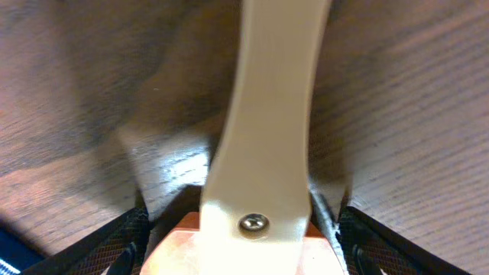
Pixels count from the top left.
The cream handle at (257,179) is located 0.035 m from the end effector's fingertips.
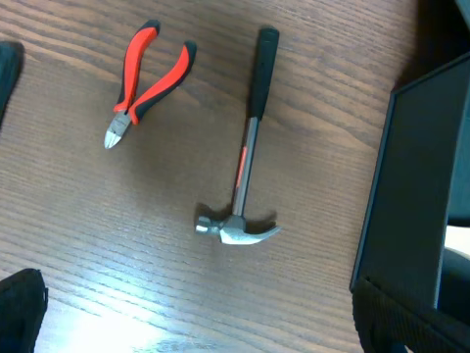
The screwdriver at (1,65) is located 0.233 m from the end effector's fingertips.
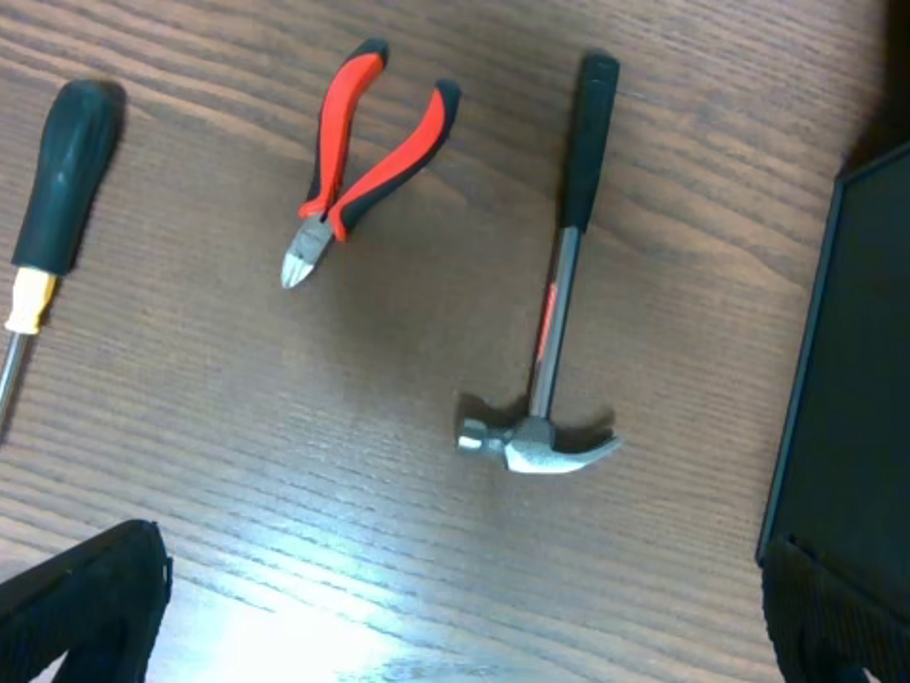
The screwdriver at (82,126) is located 0.233 m from the end effector's fingertips.
